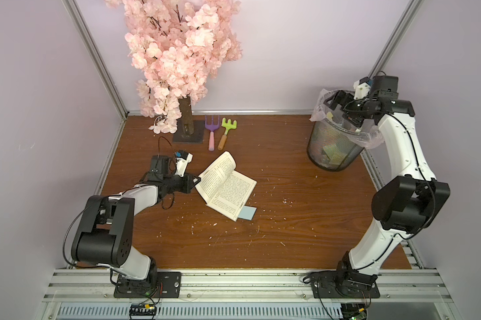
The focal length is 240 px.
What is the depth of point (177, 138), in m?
1.137
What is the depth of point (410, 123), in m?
0.559
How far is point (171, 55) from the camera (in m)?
0.615
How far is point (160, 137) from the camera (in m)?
0.783
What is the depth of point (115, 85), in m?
1.155
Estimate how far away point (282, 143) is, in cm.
111.0
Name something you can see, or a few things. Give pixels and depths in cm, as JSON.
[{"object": "dark blue book", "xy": [224, 191], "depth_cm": 94.9}, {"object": "green garden rake toy", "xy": [227, 125], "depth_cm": 118.2}, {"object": "blue sticky note", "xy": [249, 212], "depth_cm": 88.8}, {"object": "aluminium front rail", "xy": [227, 286], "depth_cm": 76.9}, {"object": "black mesh waste bin", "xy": [330, 147], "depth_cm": 94.0}, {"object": "pink cherry blossom tree", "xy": [175, 45], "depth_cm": 68.8}]
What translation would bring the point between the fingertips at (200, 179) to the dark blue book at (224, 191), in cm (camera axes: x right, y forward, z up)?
9.5, 2.0, -5.0
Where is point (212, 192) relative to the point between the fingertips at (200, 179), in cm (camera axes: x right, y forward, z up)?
4.7, -2.2, -4.5
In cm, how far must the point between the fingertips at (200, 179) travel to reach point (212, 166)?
7.0
